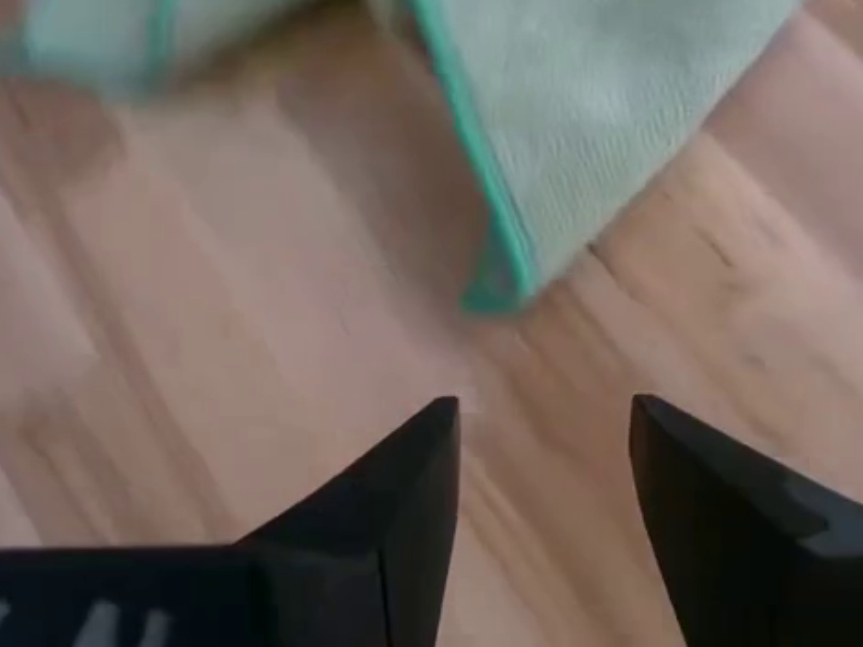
Work out how far the green towel seen at (589, 69) is from the camera's viewpoint. Use cm. Format: JSON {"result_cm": 17.4}
With depth held fixed, what translation aligns the gripper with the green towel seen at (589, 69)? Use cm. Format: JSON Count right and down as positive. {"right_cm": 1.7, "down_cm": -6.3}
